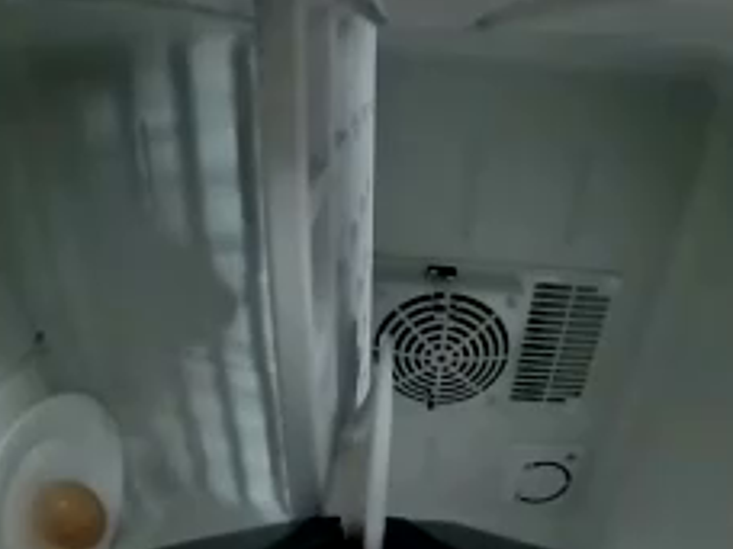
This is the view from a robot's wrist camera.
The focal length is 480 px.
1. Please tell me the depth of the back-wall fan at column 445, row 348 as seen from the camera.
Around 10.9 inches.
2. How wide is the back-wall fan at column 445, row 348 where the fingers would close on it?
Around 2.7 inches.
